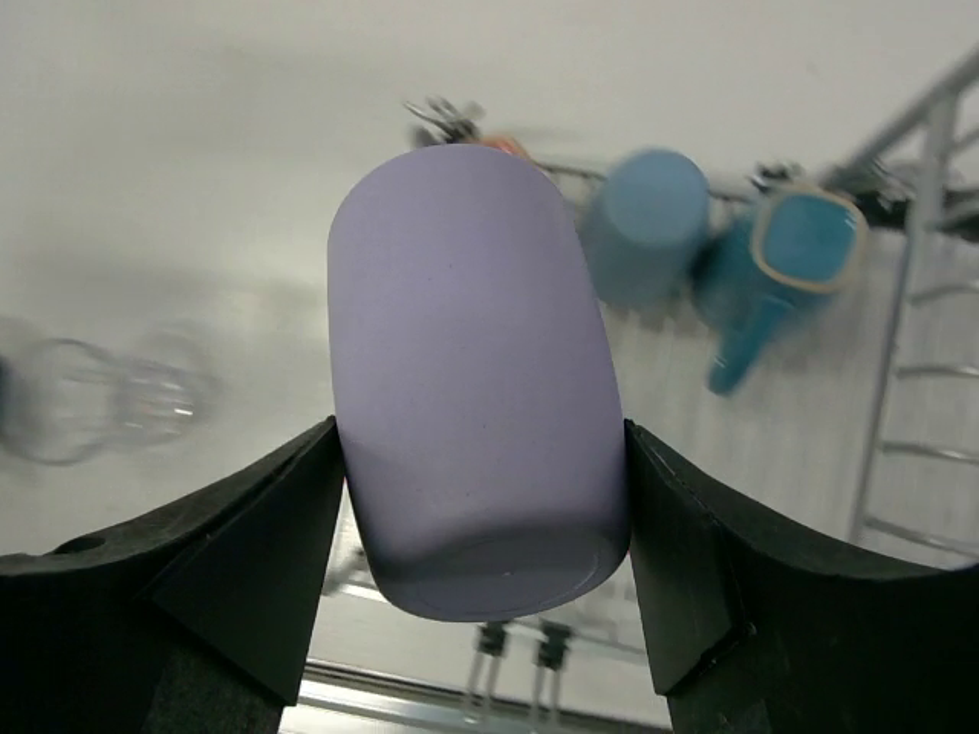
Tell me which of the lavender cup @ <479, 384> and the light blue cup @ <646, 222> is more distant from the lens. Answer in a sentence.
Seen from the camera, of the lavender cup @ <479, 384> and the light blue cup @ <646, 222> the further one is the light blue cup.
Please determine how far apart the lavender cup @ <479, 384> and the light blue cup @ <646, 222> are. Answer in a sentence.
The distance from the lavender cup @ <479, 384> to the light blue cup @ <646, 222> is 205mm.
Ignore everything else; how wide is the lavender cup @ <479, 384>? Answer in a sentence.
The lavender cup @ <479, 384> measures 65mm across.
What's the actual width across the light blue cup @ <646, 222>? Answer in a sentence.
The width of the light blue cup @ <646, 222> is 64mm.
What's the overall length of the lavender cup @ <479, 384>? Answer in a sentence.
A ruler laid along the lavender cup @ <479, 384> would read about 123mm.
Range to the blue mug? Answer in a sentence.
The distance from the camera to the blue mug comes out to 293mm.
